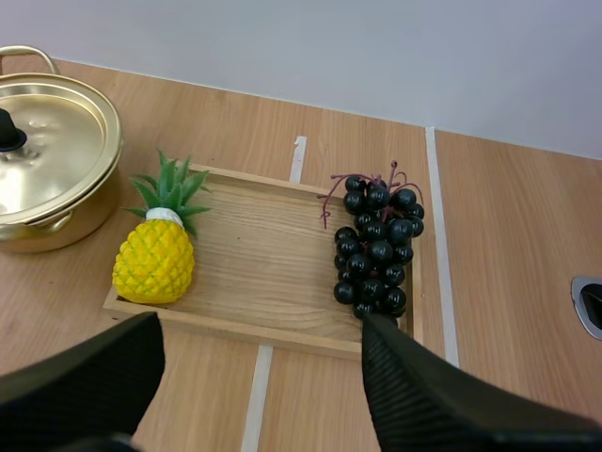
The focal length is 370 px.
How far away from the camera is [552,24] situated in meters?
0.35

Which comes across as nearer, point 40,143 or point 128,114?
point 40,143

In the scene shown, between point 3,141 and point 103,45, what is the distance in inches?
8.51

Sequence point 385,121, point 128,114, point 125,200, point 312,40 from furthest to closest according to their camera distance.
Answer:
point 385,121 → point 128,114 → point 312,40 → point 125,200

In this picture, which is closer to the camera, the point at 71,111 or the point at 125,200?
the point at 71,111

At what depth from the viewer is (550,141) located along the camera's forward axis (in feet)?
1.56

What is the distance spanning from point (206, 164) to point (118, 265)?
168 millimetres

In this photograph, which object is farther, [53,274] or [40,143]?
[53,274]

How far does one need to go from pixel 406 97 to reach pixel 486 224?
0.18 metres

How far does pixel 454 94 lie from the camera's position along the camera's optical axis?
0.43 metres

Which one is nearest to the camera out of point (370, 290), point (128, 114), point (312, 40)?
point (370, 290)

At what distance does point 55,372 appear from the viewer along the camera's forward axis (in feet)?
0.24

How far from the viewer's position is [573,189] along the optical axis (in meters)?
0.45

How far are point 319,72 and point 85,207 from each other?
0.29m

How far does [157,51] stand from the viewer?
434mm

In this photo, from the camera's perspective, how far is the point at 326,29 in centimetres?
38.6

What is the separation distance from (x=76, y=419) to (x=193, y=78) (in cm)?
45.9

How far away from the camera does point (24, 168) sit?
0.28m

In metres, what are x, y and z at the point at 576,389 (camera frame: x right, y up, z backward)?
(0.245, -0.143, -0.324)

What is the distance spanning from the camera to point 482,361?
0.33m

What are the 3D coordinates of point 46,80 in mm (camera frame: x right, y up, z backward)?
(-239, 139, -336)

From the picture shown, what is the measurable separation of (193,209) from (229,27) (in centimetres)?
22.2

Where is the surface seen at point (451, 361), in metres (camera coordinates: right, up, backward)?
(0.133, -0.117, -0.323)
